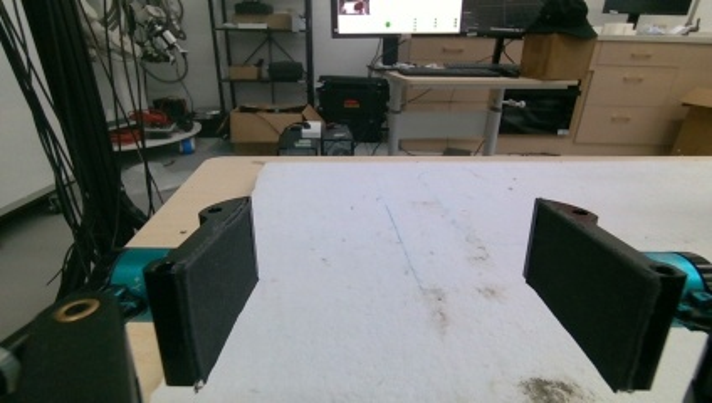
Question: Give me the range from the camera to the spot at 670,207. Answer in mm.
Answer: 368 mm

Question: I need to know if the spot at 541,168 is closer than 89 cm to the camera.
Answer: yep

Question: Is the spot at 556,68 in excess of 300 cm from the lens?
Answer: nope

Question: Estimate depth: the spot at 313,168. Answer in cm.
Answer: 45.3 cm

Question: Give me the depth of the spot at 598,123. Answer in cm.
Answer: 278.8 cm

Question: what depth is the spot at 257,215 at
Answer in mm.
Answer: 335 mm

